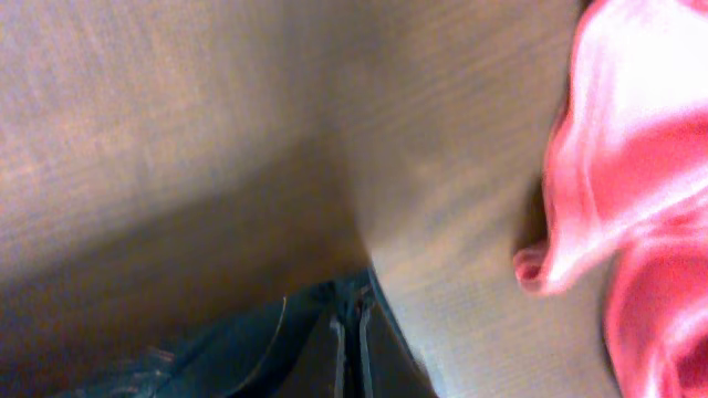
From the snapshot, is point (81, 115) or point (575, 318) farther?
point (575, 318)

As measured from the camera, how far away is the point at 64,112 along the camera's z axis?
167 millimetres

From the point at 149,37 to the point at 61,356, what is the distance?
0.162 metres

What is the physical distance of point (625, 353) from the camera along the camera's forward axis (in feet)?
0.579

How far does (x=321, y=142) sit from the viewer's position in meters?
0.175

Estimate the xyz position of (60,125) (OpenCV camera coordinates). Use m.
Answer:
(-0.137, -0.034, 0.167)

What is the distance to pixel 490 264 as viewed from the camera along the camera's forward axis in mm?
185

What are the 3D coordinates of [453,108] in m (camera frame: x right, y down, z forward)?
(0.051, -0.044, 0.178)

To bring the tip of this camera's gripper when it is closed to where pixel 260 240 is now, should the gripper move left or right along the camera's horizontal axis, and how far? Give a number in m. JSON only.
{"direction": "left", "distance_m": 0.044}

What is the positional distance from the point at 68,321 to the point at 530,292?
9.20 inches

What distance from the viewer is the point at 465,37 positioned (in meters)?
0.175

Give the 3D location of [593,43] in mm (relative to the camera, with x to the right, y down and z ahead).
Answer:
(119, -75, 174)

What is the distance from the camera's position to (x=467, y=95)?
17.8cm

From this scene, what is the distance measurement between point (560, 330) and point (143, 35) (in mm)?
257

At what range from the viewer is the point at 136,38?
0.166 m

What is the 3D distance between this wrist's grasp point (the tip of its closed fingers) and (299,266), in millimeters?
88

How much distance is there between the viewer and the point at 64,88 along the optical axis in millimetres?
166

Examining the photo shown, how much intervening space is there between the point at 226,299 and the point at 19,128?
12.5 cm

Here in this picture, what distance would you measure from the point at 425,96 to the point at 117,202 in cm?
15.8

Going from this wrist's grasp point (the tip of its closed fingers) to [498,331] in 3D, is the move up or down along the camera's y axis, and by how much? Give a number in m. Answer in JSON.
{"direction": "down", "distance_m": 0.036}

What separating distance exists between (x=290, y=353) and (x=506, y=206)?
130 millimetres

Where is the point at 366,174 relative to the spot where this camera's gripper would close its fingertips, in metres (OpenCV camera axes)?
(0.008, -0.046, 0.083)

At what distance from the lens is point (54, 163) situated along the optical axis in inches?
6.64
